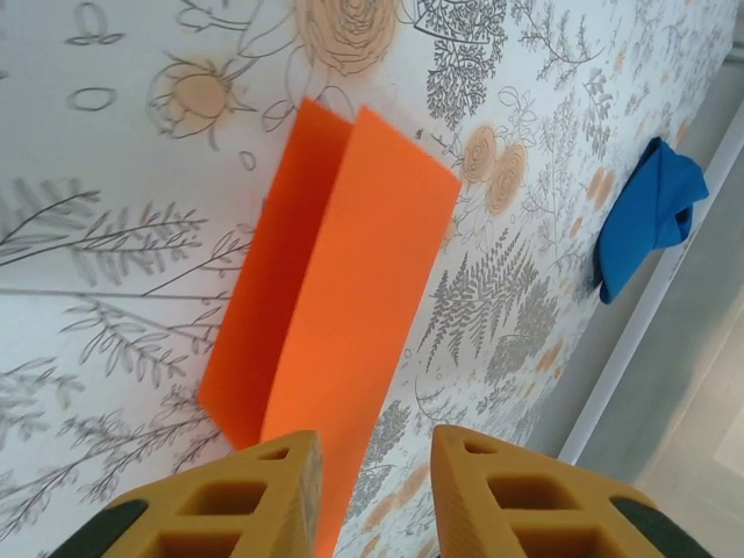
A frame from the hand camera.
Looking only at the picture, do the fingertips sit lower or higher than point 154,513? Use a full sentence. The fingertips are higher in the picture.
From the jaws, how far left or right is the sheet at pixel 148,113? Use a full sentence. In the left-right direction, the sheet at pixel 148,113 is displaced from the claw by 5.0 cm left.
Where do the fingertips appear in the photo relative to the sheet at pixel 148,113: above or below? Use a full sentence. The fingertips appear below the sheet at pixel 148,113 in the photo.
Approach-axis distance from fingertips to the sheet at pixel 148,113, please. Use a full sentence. Along the tool axis, the sheet at pixel 148,113 sits beyond the tool tip by 3.5 cm.
